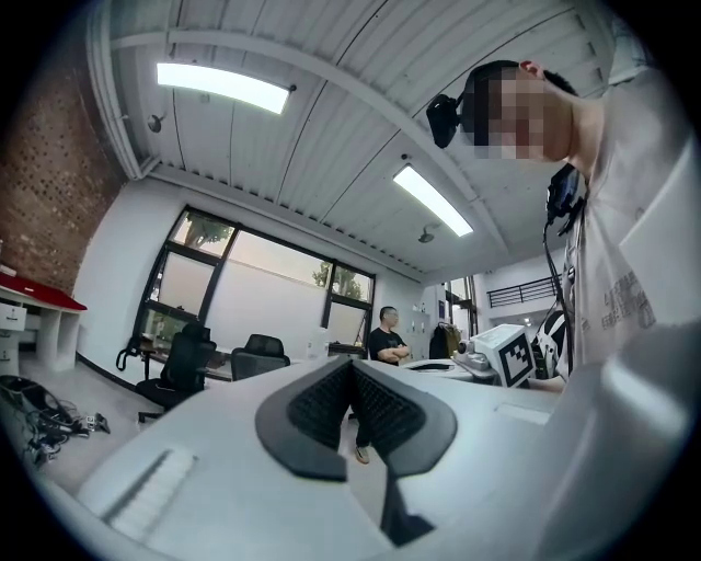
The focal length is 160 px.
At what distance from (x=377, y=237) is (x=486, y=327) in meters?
7.12

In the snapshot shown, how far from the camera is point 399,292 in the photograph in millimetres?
3380

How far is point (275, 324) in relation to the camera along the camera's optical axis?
2268mm

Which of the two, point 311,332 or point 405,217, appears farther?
point 405,217

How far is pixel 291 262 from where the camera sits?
2.69 metres

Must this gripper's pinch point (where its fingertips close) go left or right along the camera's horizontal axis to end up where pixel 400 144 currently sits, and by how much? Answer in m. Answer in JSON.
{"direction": "right", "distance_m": 0.474}

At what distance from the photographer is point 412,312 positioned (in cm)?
274.7

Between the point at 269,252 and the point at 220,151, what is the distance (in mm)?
1614

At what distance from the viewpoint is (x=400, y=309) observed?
260.9 centimetres

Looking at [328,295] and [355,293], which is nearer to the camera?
[328,295]

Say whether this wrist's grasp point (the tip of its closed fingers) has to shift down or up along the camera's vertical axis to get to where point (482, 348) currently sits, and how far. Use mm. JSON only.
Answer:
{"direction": "down", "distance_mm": 43}

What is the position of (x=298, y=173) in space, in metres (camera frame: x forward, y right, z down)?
(1.753, -0.616, -1.236)

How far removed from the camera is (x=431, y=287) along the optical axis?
4087 millimetres

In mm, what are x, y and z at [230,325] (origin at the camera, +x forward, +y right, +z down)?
(1929, -1639, 690)

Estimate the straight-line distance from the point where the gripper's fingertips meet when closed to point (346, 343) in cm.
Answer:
294.7

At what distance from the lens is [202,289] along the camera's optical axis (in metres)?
1.84

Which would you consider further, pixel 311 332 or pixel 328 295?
pixel 328 295

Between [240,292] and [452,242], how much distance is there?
3.49 metres

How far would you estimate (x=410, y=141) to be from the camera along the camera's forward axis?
4.073 ft

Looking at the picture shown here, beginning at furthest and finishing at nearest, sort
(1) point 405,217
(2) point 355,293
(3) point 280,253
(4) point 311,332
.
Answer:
(2) point 355,293 → (3) point 280,253 → (1) point 405,217 → (4) point 311,332

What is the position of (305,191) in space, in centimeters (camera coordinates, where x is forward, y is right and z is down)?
(200.8, -59.2, -112.9)

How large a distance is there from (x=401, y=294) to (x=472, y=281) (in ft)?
18.84

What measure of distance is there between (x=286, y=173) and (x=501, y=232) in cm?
322.6

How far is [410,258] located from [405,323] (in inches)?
55.32

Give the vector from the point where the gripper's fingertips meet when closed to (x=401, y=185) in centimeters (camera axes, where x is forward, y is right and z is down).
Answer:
(123.0, 45.8, -86.9)

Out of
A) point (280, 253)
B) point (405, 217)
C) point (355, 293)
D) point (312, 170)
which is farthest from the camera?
point (355, 293)

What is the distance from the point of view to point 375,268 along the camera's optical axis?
3.29 metres
